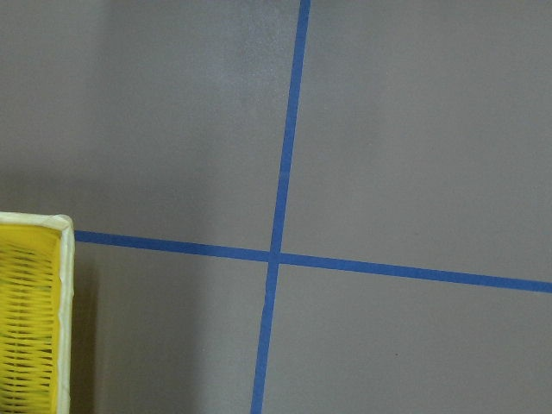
From this vantage point, how far off is pixel (170, 324)?
1: 0.756 m
2: 0.364 m
3: 3.262 m
4: 1.570 m
2
I'd like the distance from the camera to pixel (279, 347).
1: 0.372 m
2: 0.721 m
1
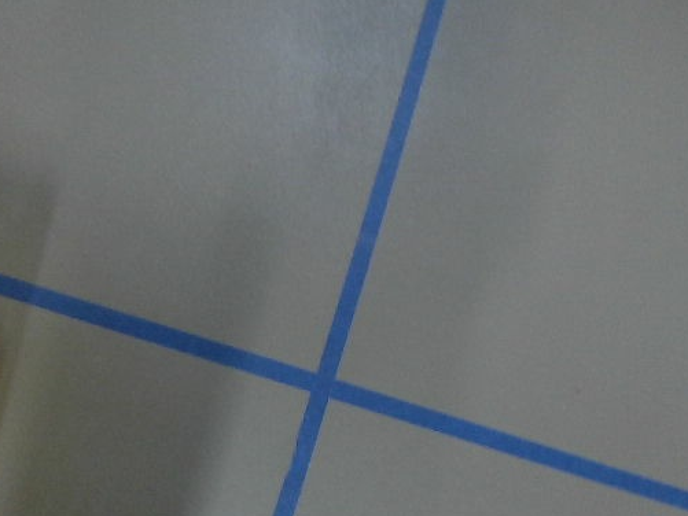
From this vantage point, how far off is pixel (305, 502)?
1: 0.174 m
2: 0.325 m
3: 0.093 m
2
I'd like the distance from the camera to pixel (190, 34).
1: 0.184 m
2: 0.342 m
3: 0.635 m
4: 0.099 m
2
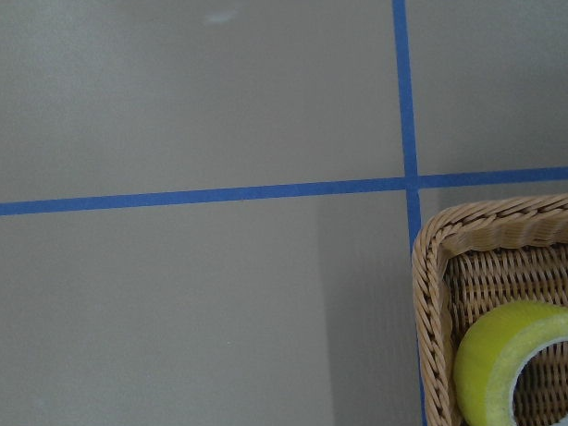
From this vantage point, how far off is pixel (238, 32)?
1: 0.200 m
2: 0.115 m
3: 0.066 m
4: 0.348 m
4
I'd like the distance from the camera to pixel (226, 139).
1: 0.089 m
2: 0.175 m
3: 0.344 m
3
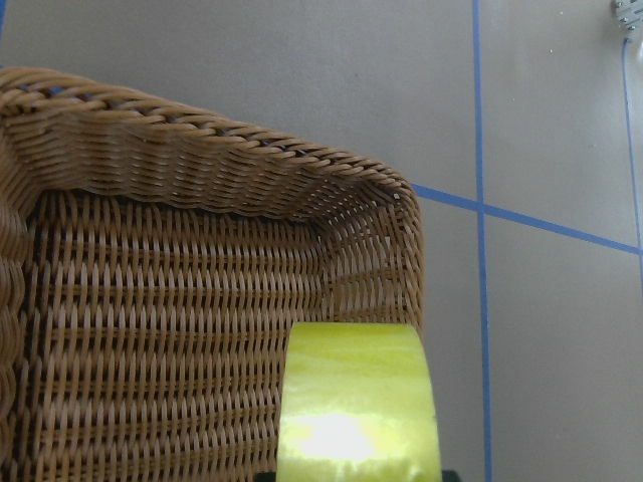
From this vantage point, how far off is pixel (132, 132)?
1: 0.122 m
2: 0.206 m
2
I'd like the distance from the camera to pixel (127, 362).
1: 0.237 m
2: 0.453 m
1
